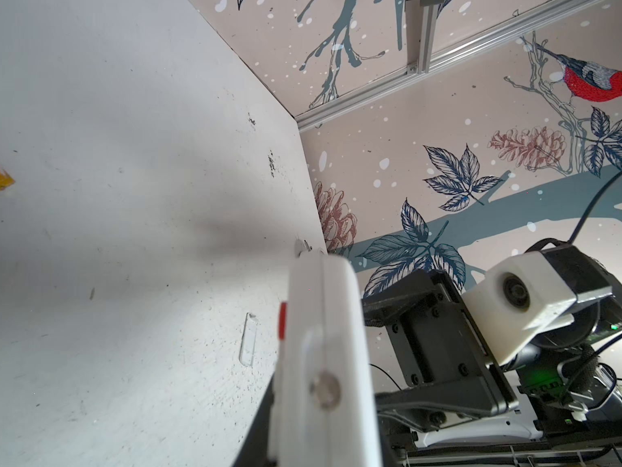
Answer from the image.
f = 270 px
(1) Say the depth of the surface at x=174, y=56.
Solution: The distance between the lens and the surface at x=174, y=56 is 36.5cm.
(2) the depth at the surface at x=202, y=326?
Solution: From the lens, the surface at x=202, y=326 is about 29.7cm away.
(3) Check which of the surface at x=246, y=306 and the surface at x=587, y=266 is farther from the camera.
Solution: Comparing the surface at x=587, y=266 and the surface at x=246, y=306, the more distant object is the surface at x=246, y=306.
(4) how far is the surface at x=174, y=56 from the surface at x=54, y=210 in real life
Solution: The distance of the surface at x=54, y=210 from the surface at x=174, y=56 is about 27.1cm.
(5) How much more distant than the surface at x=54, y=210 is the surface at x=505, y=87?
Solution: Along the optical axis, the surface at x=505, y=87 lies beyond the surface at x=54, y=210 by 54.9cm.
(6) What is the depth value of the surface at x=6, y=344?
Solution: The distance from the camera to the surface at x=6, y=344 is 15.7cm.
